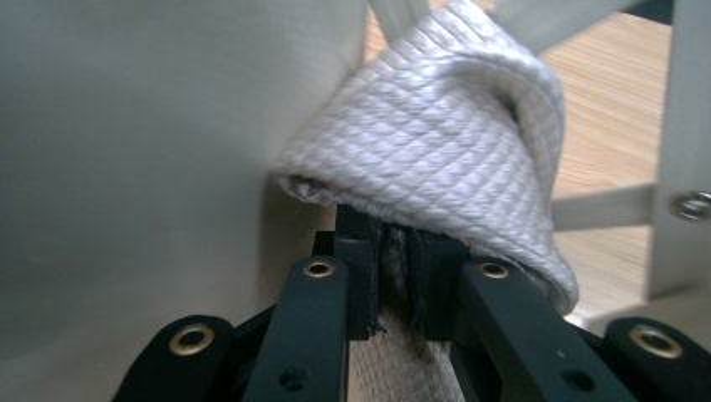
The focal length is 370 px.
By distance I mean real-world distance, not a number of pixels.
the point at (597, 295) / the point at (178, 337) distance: 17.7 cm
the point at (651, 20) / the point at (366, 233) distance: 30.9 cm
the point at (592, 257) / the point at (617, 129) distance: 8.8 cm
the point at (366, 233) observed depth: 8.2 cm
